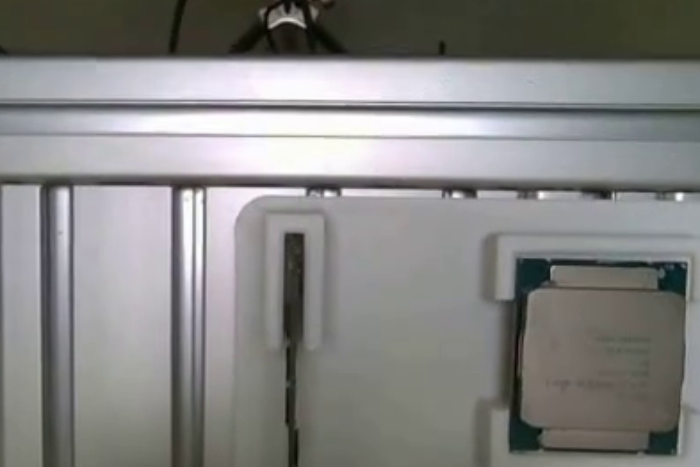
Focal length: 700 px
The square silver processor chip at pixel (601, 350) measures 1.7 inches across.
